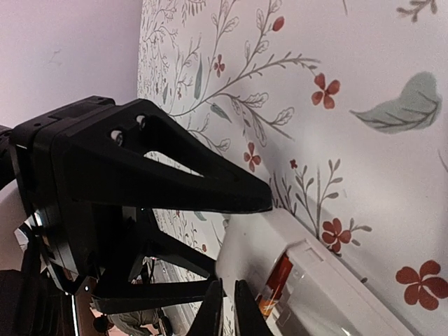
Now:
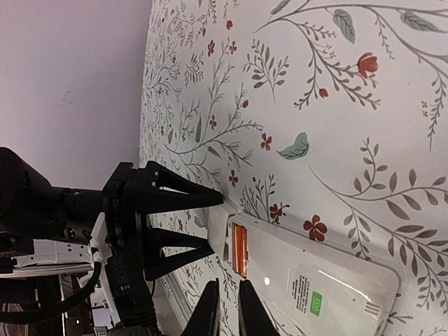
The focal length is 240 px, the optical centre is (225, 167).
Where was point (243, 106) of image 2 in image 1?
[274, 28]
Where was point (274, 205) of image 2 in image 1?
[335, 221]
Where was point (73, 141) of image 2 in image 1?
hidden
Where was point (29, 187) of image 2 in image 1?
moved
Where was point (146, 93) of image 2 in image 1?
[142, 47]
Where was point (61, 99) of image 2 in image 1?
[48, 60]
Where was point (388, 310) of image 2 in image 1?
out of view
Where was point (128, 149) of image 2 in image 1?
hidden
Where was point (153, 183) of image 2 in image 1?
moved
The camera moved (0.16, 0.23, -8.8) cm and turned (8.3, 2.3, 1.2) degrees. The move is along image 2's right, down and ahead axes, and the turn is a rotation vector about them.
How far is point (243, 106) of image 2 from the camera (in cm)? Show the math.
Match in image 1: (274, 28)
Lens distortion: too large to triangulate
Estimated depth ≈ 18.6 cm
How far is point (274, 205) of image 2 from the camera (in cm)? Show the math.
Match in image 1: (335, 221)
Lens distortion: too large to triangulate
Estimated depth ≈ 16.2 cm
